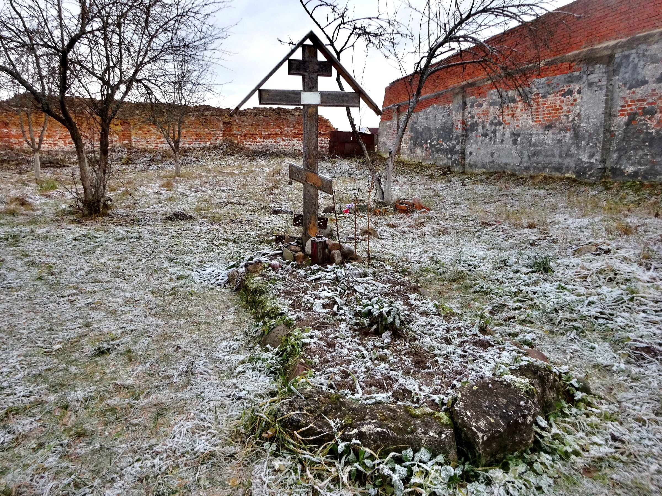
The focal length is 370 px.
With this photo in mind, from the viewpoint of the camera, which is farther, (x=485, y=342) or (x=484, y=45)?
(x=484, y=45)

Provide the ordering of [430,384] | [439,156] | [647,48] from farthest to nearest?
[439,156], [647,48], [430,384]

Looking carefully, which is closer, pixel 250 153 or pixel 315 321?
pixel 315 321

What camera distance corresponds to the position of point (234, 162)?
57.5 feet

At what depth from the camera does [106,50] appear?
662cm

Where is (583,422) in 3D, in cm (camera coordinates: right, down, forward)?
(145, 100, 211)

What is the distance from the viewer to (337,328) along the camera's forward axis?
306cm

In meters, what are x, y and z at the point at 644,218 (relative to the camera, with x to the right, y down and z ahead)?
(4.54, -0.43, 5.32)

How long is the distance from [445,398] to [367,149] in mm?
20335

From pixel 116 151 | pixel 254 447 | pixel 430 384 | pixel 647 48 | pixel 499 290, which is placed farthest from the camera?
pixel 116 151

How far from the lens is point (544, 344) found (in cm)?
298

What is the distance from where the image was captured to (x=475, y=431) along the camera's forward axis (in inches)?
72.9

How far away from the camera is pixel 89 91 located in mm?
7176

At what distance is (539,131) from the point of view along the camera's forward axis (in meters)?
9.49

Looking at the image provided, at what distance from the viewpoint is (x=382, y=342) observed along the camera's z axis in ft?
9.39

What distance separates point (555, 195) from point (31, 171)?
16.4 m

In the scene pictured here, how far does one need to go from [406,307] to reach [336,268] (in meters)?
1.09

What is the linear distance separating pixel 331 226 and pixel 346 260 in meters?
1.38

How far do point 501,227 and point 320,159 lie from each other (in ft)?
47.8

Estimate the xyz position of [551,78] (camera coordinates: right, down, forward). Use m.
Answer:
(5.47, -4.21, 9.12)

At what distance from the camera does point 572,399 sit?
2.33 meters

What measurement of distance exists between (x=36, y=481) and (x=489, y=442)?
7.27 ft

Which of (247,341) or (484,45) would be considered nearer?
(247,341)
